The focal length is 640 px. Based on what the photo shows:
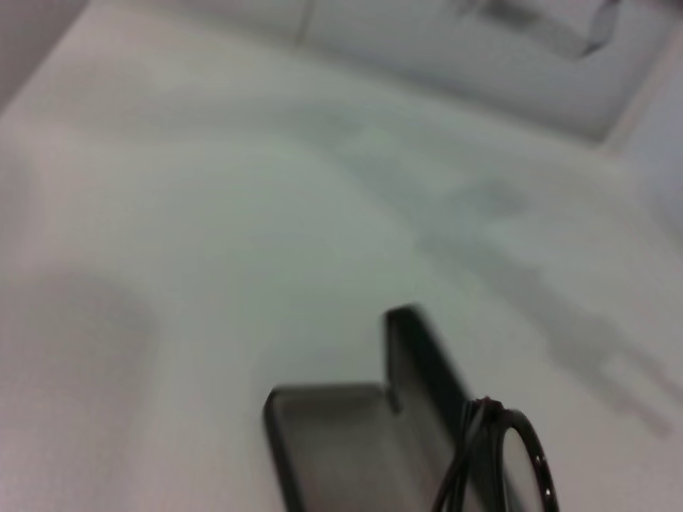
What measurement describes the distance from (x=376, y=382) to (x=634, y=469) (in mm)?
157

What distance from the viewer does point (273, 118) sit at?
0.484 m

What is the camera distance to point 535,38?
667 mm

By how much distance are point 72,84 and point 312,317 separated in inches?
8.85

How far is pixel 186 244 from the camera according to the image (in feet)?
1.140

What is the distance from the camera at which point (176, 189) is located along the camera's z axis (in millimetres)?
379

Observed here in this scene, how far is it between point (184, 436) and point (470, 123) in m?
0.452

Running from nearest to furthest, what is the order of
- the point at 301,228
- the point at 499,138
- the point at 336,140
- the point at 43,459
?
the point at 43,459 < the point at 301,228 < the point at 336,140 < the point at 499,138

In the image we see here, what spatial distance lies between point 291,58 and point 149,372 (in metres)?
0.374

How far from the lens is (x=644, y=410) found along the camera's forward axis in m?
0.403

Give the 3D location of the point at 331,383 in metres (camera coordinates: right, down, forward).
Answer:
(-0.008, 0.061, 0.315)

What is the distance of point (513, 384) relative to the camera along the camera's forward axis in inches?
14.60

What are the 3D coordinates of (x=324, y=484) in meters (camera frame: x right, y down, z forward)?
(-0.010, 0.095, 0.271)

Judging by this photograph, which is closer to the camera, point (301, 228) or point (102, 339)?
point (102, 339)

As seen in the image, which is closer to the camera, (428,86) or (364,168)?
(364,168)

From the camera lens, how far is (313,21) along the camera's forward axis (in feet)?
2.068

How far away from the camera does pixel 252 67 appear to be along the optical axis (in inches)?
20.95
